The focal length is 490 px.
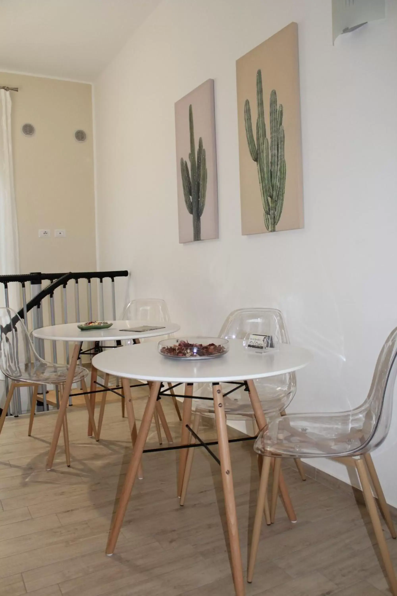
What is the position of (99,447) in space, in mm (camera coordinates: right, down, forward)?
(-587, 888, 2881)

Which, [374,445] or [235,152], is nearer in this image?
[374,445]

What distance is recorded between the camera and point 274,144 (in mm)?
2479

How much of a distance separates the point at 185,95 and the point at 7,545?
2882 mm

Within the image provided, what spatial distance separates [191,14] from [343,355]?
2.54 metres

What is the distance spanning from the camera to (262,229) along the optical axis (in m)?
2.62

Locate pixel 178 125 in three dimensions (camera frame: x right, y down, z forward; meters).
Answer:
(-0.15, -1.24, 3.49)

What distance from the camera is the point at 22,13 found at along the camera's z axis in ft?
12.4

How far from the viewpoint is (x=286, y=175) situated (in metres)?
2.41

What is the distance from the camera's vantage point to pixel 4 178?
487 centimetres

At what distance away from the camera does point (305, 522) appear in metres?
1.96

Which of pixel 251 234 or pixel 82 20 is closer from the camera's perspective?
pixel 251 234

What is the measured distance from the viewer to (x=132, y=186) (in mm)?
4402

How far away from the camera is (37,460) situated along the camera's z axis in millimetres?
2727

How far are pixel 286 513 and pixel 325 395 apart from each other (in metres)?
0.57

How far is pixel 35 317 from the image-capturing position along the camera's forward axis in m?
3.74

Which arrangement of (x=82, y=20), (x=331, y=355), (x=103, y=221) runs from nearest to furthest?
1. (x=331, y=355)
2. (x=82, y=20)
3. (x=103, y=221)

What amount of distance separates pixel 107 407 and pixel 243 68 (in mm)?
2553

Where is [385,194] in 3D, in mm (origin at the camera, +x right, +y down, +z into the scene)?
(744, -410, 1933)

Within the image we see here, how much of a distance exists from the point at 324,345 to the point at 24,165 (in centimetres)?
396

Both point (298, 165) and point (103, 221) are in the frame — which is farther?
point (103, 221)

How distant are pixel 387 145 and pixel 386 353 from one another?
86 cm

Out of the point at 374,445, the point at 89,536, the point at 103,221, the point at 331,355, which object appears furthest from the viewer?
the point at 103,221
